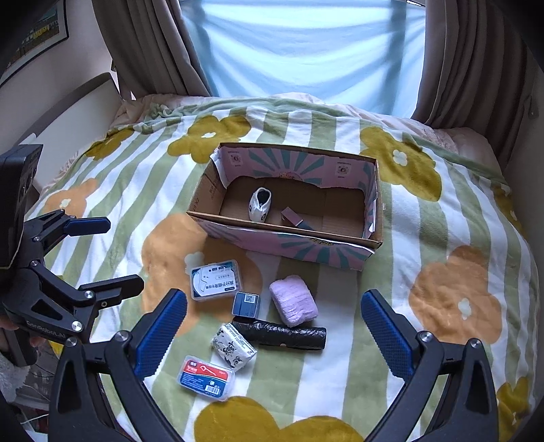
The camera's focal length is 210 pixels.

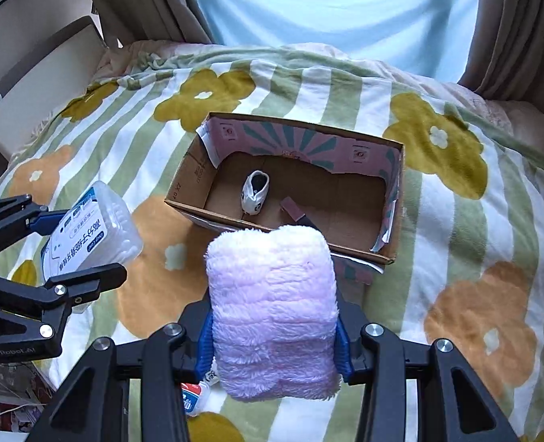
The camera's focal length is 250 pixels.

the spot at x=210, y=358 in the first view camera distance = 0.253 m.
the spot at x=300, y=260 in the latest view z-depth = 0.093 m.
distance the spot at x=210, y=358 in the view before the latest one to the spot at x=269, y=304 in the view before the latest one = 0.123 m.
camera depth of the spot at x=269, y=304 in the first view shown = 0.300 m.
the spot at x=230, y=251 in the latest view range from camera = 0.095 m.
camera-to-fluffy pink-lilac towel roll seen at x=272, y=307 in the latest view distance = 0.085 m.
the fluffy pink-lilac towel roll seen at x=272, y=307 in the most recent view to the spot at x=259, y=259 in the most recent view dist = 0.019 m.
